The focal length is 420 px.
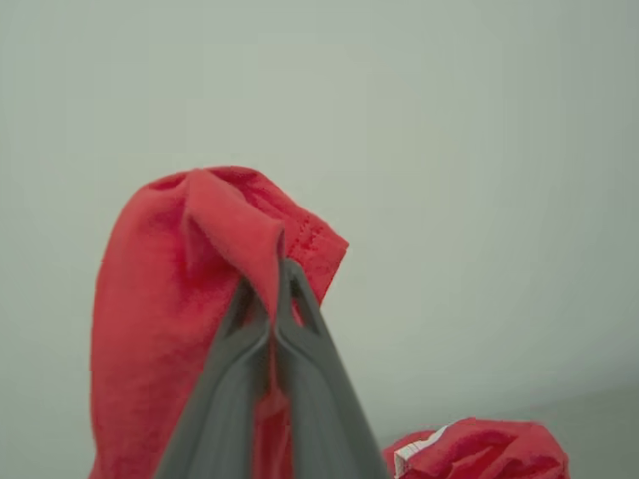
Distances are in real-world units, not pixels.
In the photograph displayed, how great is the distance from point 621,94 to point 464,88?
0.177 m

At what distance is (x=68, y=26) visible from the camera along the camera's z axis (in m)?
0.368

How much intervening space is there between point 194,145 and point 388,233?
0.739 ft

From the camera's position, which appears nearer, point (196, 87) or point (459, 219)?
point (196, 87)

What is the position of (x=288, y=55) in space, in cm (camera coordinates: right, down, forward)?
(-2.9, -17.4, 39.6)

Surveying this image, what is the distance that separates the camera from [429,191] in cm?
45.3

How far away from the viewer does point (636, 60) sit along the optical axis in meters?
0.467

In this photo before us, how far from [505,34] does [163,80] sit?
12.92 inches

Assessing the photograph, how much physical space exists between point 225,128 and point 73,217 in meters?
0.181

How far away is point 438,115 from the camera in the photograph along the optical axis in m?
0.423

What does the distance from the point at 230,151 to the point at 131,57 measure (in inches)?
5.12

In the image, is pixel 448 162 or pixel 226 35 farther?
pixel 448 162

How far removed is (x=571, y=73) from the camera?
1.458 feet

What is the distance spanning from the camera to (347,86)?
1.338 feet

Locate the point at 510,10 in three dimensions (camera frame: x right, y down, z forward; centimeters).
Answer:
(18.2, -22.0, 42.8)

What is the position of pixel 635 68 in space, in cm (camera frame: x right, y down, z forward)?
(32.1, -17.5, 46.7)

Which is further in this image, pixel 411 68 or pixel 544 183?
pixel 544 183

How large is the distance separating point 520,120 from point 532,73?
0.145 feet

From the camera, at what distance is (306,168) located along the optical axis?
0.419 meters

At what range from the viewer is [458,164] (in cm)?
44.5

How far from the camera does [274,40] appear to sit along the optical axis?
1.286ft
